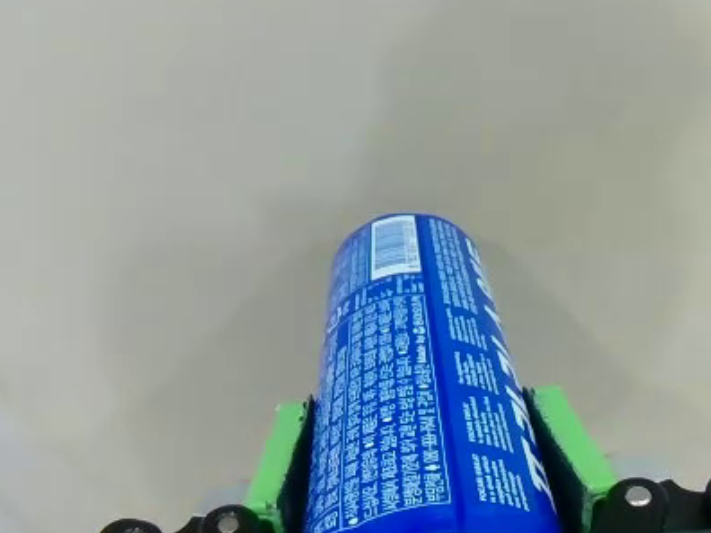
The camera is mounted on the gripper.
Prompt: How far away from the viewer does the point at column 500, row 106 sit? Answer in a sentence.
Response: It's roughly 21.7 cm from the lens.

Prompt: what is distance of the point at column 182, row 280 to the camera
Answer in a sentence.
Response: It's roughly 25.4 cm from the lens.

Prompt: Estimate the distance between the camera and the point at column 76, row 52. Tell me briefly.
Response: Approximately 22.4 cm.

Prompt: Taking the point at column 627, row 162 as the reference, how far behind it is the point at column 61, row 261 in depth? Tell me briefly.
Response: 3.8 cm, approximately.

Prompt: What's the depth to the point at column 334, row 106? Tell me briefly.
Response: 22.3 cm or so.

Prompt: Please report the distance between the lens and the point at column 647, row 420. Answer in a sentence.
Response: The point at column 647, row 420 sits about 25.8 cm away.

